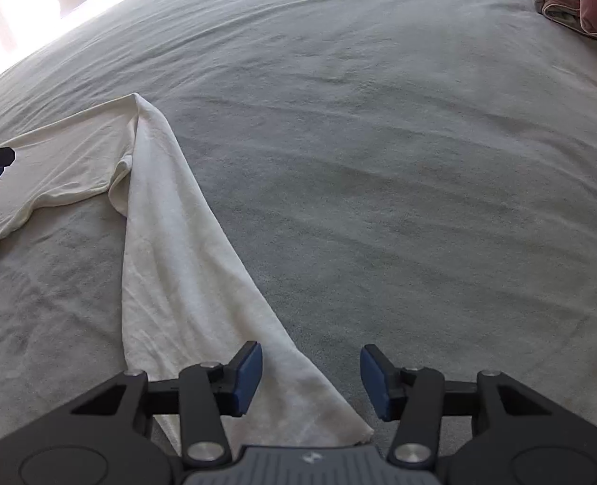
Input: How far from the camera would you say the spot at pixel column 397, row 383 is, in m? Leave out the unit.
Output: 0.089
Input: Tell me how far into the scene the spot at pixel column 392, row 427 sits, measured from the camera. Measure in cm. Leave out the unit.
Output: 12.7
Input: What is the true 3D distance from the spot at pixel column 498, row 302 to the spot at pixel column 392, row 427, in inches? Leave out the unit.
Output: 3.8
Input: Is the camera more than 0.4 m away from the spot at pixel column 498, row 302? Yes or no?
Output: No.
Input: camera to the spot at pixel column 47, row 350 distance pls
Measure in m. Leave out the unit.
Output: 0.184
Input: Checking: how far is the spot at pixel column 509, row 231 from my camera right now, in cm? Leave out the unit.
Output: 19.8
